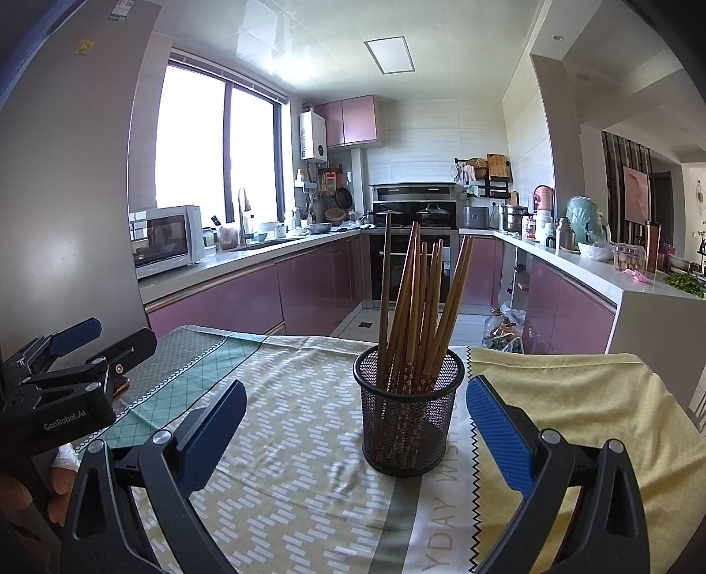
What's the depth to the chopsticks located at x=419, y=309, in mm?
249 millimeters from the camera.

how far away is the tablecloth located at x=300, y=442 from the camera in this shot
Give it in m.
Roughly 0.25 meters from the viewpoint.

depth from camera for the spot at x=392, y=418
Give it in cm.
Looks like 19 centimeters.

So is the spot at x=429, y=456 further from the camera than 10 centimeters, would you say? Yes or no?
yes

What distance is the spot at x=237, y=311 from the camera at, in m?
Maybe 1.03 meters.

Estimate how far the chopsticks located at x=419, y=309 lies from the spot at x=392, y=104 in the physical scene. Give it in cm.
Looks like 315 centimeters.

